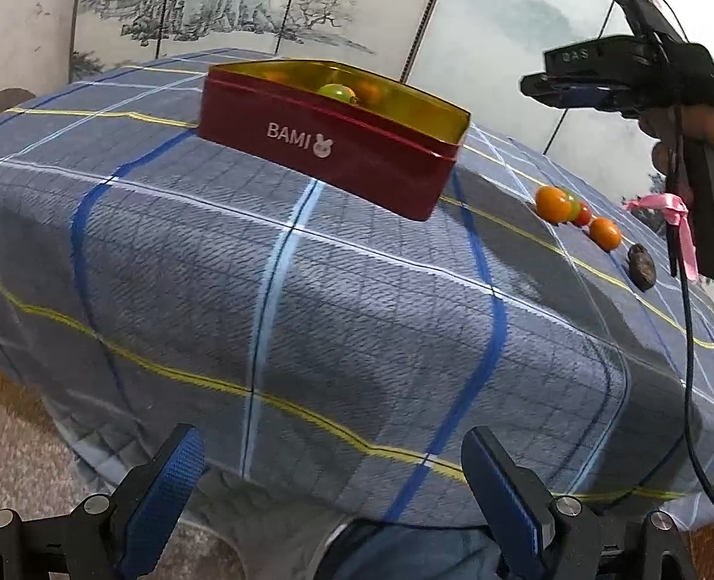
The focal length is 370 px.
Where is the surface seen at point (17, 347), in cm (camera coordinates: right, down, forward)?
(-30.7, 4.3, 22.5)

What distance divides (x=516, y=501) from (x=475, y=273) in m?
0.143

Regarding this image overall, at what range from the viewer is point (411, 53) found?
3.034ft

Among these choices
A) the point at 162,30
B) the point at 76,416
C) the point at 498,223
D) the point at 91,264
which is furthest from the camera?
the point at 162,30

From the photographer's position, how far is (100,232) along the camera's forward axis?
14.3cm

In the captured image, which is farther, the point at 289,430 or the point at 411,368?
the point at 289,430

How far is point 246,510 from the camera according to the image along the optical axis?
0.458m

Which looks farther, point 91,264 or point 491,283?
point 491,283

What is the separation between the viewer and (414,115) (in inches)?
15.61

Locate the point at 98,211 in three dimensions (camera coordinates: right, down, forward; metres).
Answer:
(-0.124, -0.042, 0.144)

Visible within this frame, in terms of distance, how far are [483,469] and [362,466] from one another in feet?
0.396

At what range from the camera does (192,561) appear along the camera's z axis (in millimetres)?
473

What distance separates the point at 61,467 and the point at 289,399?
2.256 feet

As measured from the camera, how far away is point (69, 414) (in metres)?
0.391

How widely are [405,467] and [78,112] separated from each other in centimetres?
38.1

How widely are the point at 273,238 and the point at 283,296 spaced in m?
0.027

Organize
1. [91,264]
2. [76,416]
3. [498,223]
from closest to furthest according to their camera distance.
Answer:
[91,264]
[498,223]
[76,416]

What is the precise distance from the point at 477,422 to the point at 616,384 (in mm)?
91

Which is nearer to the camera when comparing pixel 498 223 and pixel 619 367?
pixel 619 367

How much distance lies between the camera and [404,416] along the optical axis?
0.177m

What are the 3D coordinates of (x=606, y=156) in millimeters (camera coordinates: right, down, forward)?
(816, -454, 947)

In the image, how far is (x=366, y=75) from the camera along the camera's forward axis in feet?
1.258

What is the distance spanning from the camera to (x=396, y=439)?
7.20 inches
